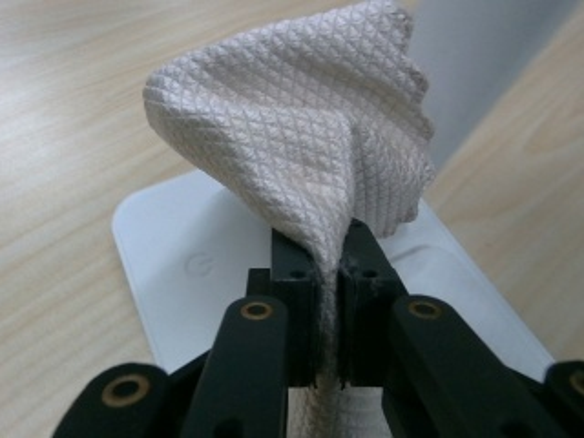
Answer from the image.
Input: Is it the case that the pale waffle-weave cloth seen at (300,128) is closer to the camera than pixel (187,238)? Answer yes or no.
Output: Yes
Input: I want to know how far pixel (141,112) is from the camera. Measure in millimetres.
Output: Approximately 210 mm
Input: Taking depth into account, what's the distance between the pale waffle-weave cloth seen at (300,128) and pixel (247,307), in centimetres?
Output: Approximately 4.4 cm
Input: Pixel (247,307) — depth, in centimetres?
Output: Approximately 7.1 cm
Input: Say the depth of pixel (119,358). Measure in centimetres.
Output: Approximately 14.1 cm
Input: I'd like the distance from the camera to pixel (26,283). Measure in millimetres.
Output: Approximately 153 mm
